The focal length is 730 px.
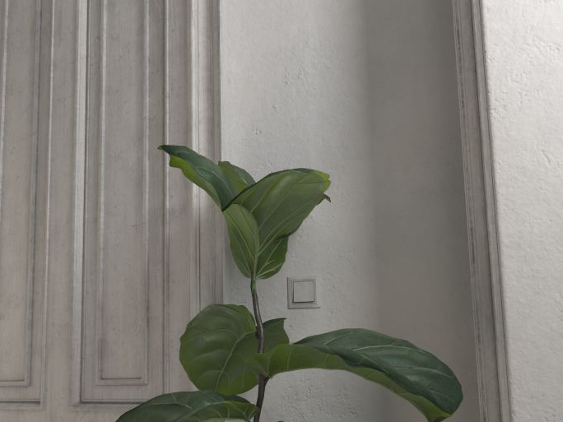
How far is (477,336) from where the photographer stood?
145cm

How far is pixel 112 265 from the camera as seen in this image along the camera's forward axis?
6.79 ft

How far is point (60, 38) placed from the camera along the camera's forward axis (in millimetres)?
2333

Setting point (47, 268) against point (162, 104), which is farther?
point (47, 268)

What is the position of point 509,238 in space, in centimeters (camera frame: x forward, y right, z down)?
(138, 43, 5)

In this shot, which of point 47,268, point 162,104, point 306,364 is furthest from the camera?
point 47,268

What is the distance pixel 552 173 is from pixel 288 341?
2.15 ft

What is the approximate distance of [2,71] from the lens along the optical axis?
8.21 feet

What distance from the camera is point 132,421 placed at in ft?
4.29

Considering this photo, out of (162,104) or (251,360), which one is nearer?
(251,360)

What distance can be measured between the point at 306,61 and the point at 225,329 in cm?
76

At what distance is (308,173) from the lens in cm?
120

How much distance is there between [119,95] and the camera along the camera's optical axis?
2.17 metres

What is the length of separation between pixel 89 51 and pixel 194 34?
456mm

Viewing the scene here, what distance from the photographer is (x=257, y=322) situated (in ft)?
4.67

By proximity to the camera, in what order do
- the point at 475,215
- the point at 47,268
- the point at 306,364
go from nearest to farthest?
the point at 306,364, the point at 475,215, the point at 47,268

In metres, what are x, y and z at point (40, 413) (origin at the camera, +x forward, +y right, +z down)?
(2.11, -0.71, 0.60)

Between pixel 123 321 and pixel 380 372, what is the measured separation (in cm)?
104

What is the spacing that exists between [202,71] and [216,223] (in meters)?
0.42

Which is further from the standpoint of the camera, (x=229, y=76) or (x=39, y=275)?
(x=39, y=275)

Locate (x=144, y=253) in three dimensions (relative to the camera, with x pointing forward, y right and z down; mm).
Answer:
(1990, -376, 117)

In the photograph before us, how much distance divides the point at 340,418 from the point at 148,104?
1.02 meters

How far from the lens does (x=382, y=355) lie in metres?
1.33
